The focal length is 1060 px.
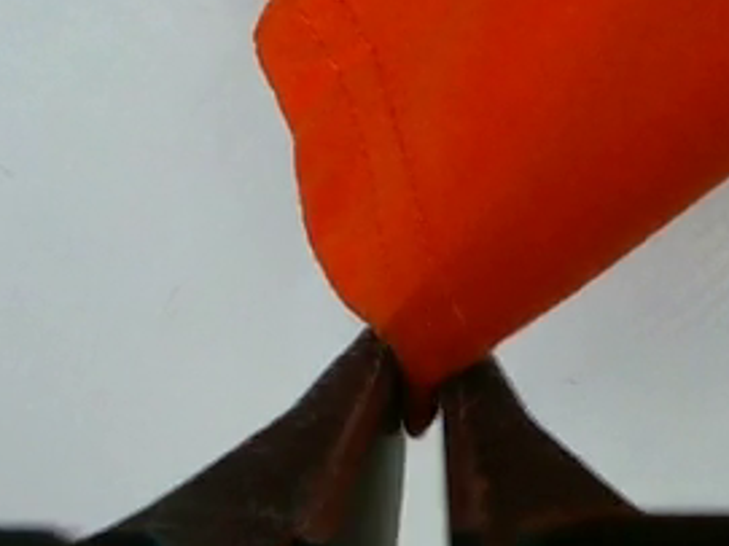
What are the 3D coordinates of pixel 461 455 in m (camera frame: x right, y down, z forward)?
(0.009, 0.017, 0.097)

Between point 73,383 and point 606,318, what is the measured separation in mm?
171

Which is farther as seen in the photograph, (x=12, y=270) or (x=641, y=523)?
(x=12, y=270)

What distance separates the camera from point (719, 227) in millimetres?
230

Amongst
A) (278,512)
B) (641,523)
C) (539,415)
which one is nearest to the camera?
(641,523)

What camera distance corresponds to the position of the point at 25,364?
34.0 centimetres

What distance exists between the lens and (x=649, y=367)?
25.3 centimetres

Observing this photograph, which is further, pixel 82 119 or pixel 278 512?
pixel 82 119

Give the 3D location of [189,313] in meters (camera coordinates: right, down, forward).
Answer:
(-0.049, 0.011, 0.303)

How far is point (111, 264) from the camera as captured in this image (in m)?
0.31

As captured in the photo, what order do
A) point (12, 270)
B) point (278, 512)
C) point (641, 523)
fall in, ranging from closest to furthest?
1. point (641, 523)
2. point (278, 512)
3. point (12, 270)

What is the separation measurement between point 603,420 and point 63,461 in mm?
183

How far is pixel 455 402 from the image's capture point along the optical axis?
0.376 ft

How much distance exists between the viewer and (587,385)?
0.26 metres

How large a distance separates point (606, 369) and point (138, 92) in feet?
0.46

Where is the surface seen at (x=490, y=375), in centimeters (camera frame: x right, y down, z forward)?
(1.5, 1.2, 12.3)

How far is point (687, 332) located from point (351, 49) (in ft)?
0.34

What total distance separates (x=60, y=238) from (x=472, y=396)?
22.0cm

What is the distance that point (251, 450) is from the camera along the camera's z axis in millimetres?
101

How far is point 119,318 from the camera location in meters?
0.32

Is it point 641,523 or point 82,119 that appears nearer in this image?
point 641,523

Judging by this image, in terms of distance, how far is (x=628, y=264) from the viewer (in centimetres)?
24.4

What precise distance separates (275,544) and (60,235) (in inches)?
9.80
